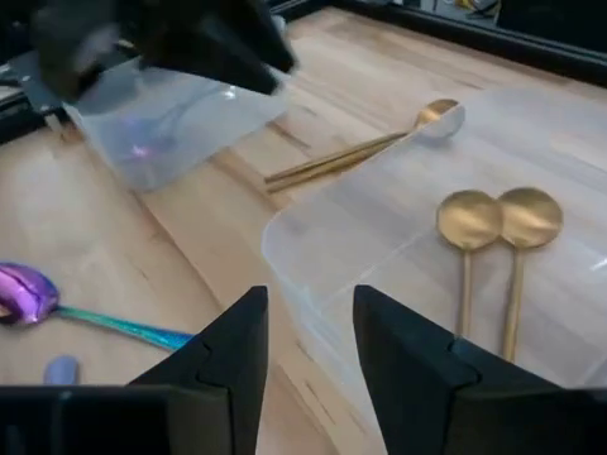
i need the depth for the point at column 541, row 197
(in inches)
10.4 inches

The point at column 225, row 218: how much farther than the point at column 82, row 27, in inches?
5.8 inches

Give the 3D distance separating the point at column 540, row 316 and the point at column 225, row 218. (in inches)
8.5 inches

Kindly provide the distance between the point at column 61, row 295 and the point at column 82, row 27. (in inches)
7.4 inches

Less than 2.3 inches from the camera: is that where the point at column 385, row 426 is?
no

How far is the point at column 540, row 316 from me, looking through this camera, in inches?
9.2 inches

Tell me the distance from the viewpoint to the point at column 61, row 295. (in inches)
10.9 inches

